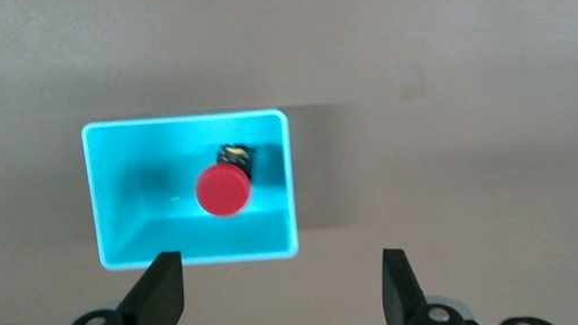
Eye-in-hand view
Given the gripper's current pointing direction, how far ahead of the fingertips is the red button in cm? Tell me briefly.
Around 14.2 centimetres forward.
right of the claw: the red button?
No
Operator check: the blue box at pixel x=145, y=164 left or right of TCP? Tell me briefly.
Pretty sure it's left.
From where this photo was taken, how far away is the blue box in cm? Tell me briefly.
Somewhere near 37.9 centimetres.
